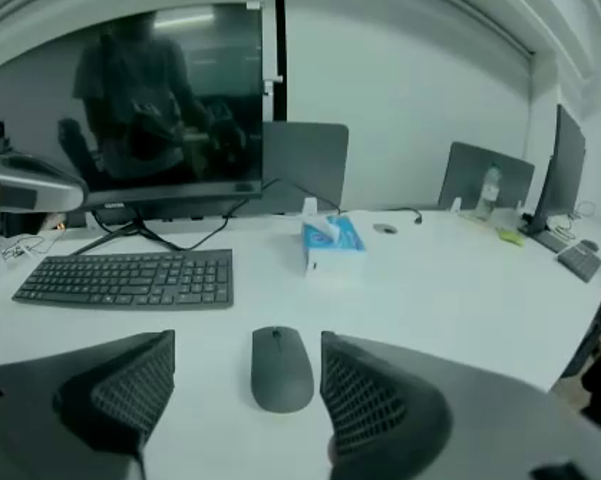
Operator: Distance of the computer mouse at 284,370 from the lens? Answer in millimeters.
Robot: 192 mm from the camera.
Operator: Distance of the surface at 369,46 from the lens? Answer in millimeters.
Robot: 664 mm from the camera.
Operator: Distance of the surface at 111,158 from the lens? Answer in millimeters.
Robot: 284 mm from the camera.
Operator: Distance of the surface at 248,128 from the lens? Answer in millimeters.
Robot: 348 mm from the camera.
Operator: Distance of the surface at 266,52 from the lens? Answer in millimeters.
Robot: 593 mm from the camera.
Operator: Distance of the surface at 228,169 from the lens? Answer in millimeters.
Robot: 374 mm from the camera.
